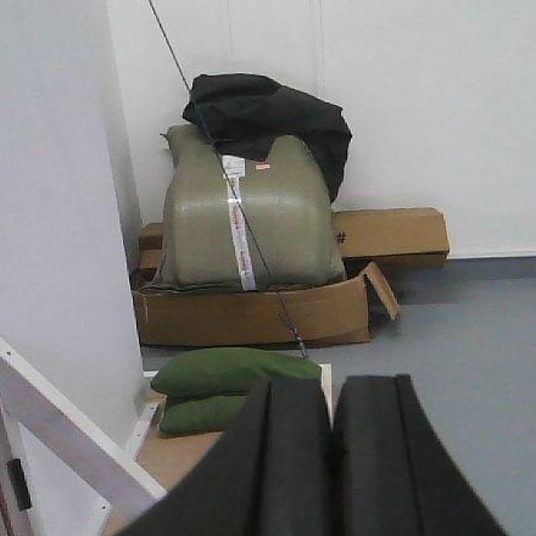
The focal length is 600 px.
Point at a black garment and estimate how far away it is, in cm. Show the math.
Position in the image: (245, 109)
Edge pixels: (191, 93), (346, 158)
Apparent size = √((346 − 191)² + (158 − 93)²) = 168 px
True size ≈ 59.8 cm
Depth = focal length × true size ÷ apparent size = 600 × 59.8 ÷ 168 = 213.6 cm
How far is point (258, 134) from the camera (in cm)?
214.7
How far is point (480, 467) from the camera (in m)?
1.51
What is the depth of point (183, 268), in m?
1.95
